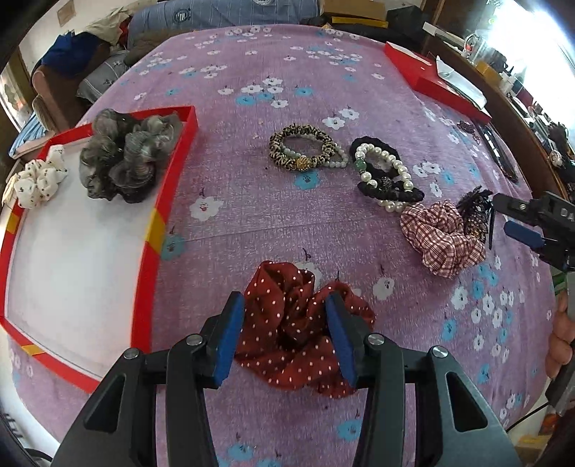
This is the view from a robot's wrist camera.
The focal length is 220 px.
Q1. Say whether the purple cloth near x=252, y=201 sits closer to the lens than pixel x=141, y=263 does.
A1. no

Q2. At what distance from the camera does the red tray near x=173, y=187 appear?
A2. About 16.5 cm from the camera.

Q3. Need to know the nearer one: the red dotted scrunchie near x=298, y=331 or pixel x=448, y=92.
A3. Going with the red dotted scrunchie near x=298, y=331.

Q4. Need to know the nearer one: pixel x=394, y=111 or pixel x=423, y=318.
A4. Closer: pixel x=423, y=318

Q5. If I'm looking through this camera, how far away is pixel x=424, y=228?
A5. Close to 15.2 cm.

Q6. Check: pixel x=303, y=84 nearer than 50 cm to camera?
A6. yes

